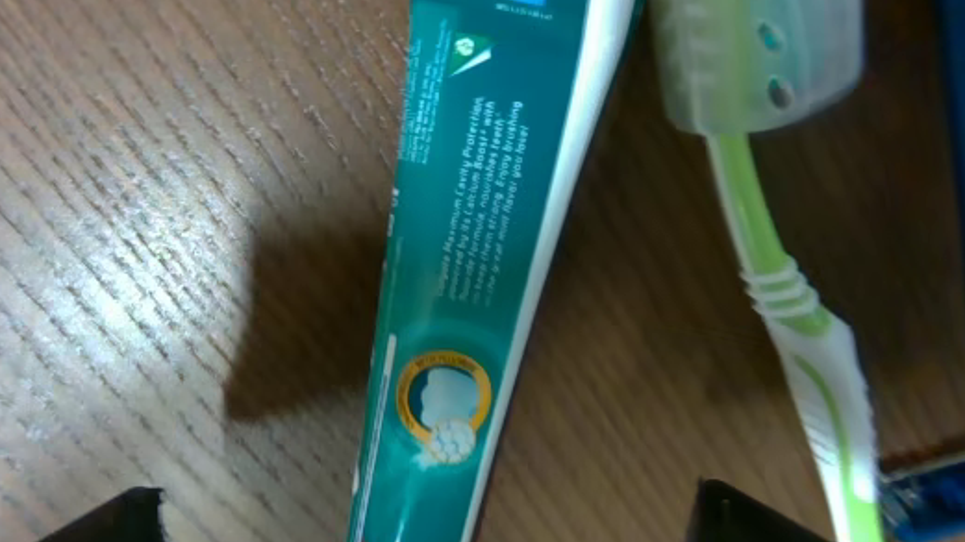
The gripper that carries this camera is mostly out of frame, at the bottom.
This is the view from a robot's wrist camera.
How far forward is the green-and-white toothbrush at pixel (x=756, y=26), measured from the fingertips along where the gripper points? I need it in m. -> 0.021
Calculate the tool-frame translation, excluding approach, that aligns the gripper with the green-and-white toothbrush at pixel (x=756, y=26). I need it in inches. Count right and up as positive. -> [1.9, 2.8]
